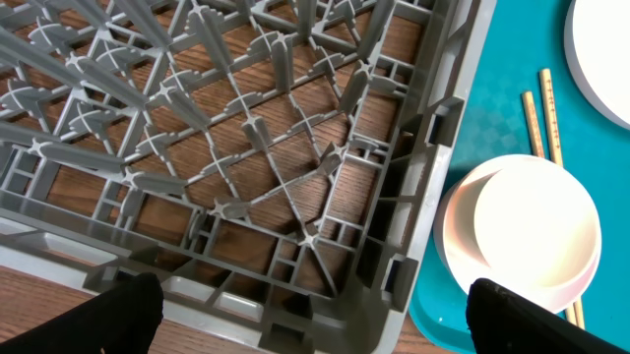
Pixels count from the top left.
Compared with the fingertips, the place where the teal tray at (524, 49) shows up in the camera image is higher.
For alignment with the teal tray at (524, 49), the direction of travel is right.
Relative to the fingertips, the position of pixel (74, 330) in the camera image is lower.
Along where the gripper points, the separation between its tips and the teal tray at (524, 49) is 24.4 centimeters.
